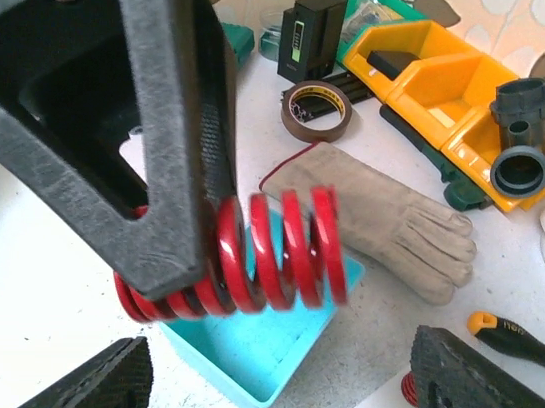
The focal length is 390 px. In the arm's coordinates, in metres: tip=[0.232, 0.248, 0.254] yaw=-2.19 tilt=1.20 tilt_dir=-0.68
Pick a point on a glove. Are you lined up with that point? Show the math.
Glove: pixel (389, 223)
Where the gripper would land, going straight down: below the image
Offset right in the image ≈ 0.153 m
Offset up in the image ≈ 0.243 m
Image right, in the arm's axes = (cos(yaw), sin(yaw)) = (cos(-2.19), sin(-2.19)) = (-0.580, -0.814)
Image up, in the arm's axes = (-sin(yaw), cos(yaw)) = (0.814, -0.580)
Move = offset right * image right + offset up * image up = 0.153 * (-0.580, -0.814) + 0.243 * (0.814, -0.580) = (0.109, -0.265) m
New position = tip + move = (0.232, 0.248) + (0.109, -0.265) = (0.341, -0.017) m
Length of the move = sqrt(0.109^2 + (-0.265)^2) = 0.287 m
Lined up (within 0.02 m)? 0.287 >= 0.02, so no
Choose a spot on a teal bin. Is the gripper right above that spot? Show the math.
Teal bin: pixel (247, 354)
Where the gripper would land, going straight down: below the image
Offset right in the image ≈ 0.004 m
Offset up in the image ≈ 0.096 m
Image right, in the arm's axes = (cos(yaw), sin(yaw)) = (cos(-2.19), sin(-2.19)) = (-0.580, -0.814)
Image up, in the arm's axes = (-sin(yaw), cos(yaw)) = (0.814, -0.580)
Move = offset right * image right + offset up * image up = 0.004 * (-0.580, -0.814) + 0.096 * (0.814, -0.580) = (0.076, -0.059) m
New position = tip + move = (0.232, 0.248) + (0.076, -0.059) = (0.308, 0.189) m
Length of the move = sqrt(0.076^2 + (-0.059)^2) = 0.096 m
Lined up (within 0.02 m)? 0.096 >= 0.02, so no
